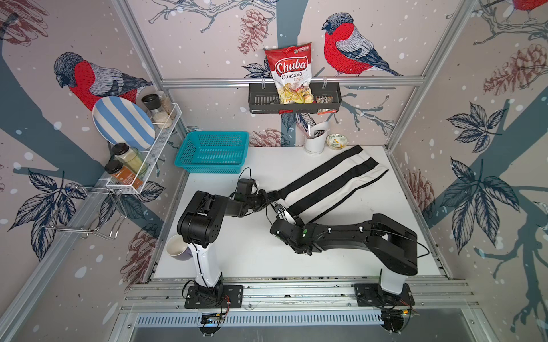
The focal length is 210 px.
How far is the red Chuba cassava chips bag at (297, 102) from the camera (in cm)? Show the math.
Actual span ≈ 14.8 cm
Edges: (280, 103), (314, 101)
Span in the image = √((314 − 280)² + (103 − 101)²) = 34 px
Depth = focal length × actual span / span in the image = 210 × 14.8 / 34 = 91.4 cm
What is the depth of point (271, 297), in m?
0.757
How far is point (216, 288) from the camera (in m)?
0.658
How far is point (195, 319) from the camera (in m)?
0.714
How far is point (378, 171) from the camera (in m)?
1.084
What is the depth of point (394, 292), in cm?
61.4
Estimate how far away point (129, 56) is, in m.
0.787
